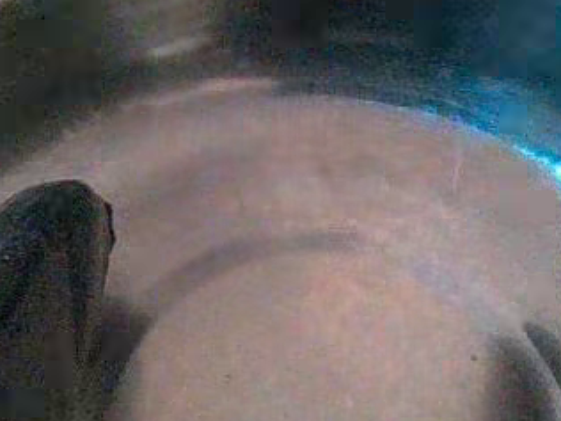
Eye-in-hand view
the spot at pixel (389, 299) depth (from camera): 0.116 m
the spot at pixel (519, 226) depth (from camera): 0.119 m
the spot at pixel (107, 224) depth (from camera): 0.101 m
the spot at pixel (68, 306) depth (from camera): 0.081 m
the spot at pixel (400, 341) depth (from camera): 0.112 m
